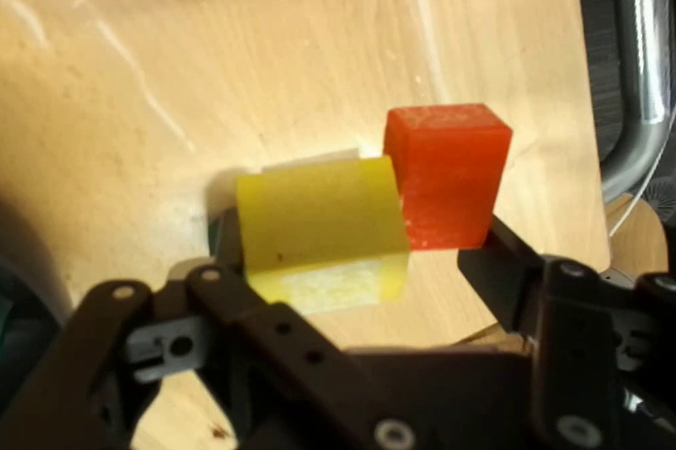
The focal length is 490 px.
Hey, which is nearer the camera, the counter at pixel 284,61 or the yellow block at pixel 318,212?
=> the yellow block
Tell me the actual length of the red block at pixel 448,183.
=> 1.7 inches
the red block at pixel 448,183, width
=> 1.2 inches
Depth to the red block at pixel 448,183, please.
=> 5.6 inches
